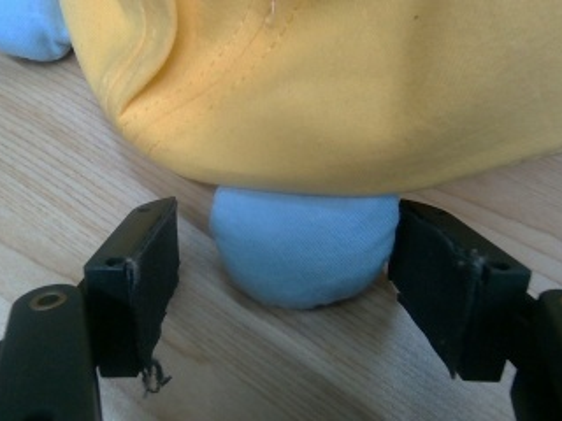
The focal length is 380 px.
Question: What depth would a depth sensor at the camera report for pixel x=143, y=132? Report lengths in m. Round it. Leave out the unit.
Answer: 0.10

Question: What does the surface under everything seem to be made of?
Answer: It seems to be made of light wood, or something with a wood-grain finish.

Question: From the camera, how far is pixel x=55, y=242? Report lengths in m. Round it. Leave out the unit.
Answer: 0.11

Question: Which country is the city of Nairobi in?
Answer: Kenya

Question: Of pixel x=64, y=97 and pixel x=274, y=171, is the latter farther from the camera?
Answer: no

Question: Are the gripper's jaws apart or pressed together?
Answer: Apart

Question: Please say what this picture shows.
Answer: Two black gripper jaws are on either side of a rounded blue fabric object that sticks out from under a piece of yellow fabric, with another blue object at the top left.

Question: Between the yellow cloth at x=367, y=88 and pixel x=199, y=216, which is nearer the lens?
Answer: yellow cloth at x=367, y=88

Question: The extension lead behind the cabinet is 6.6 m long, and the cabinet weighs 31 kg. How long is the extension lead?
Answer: The extension lead is 6.6 m long.

